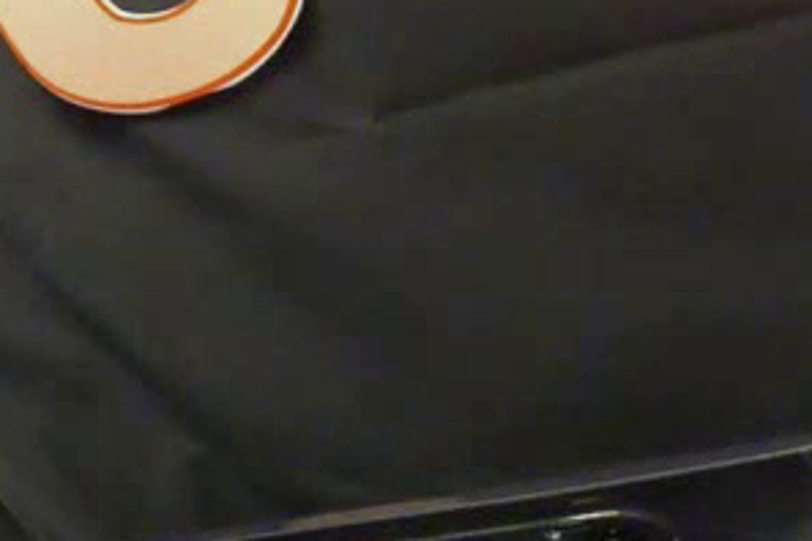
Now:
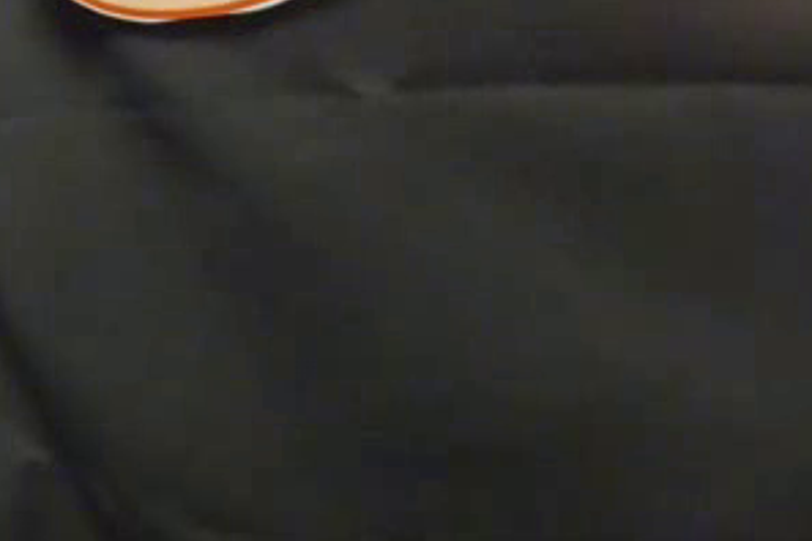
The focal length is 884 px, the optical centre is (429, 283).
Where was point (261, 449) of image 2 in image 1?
[375, 417]
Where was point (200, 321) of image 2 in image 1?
[291, 330]
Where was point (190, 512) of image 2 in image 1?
[337, 474]
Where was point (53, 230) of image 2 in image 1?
[146, 285]
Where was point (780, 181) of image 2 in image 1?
[738, 123]
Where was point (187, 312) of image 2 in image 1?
[277, 326]
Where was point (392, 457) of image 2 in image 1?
[482, 404]
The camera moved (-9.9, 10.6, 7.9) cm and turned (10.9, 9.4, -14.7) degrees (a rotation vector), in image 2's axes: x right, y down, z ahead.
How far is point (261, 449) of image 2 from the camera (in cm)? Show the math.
Same point in image 1: (375, 417)
Lens distortion: too large to triangulate
Estimated depth ~ 66.5 cm
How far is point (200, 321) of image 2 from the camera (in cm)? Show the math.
Same point in image 1: (291, 330)
Lens distortion: small
Corrected for the turn = (291, 330) rotated by (-10.9, -9.4, 14.7) degrees = (102, 447)
Disparity in y = 447 - 321 = 126 px
Pixels from centre = 447 - 283 = 164 px
Depth = (focal length * move down - pixels from centre * move ahead) / disparity = (884 * 10.6 - 164 * 7.9) / 126 = (9370.4 - 1295.6) / 126 = 8074.8 / 126 = 64.1 cm
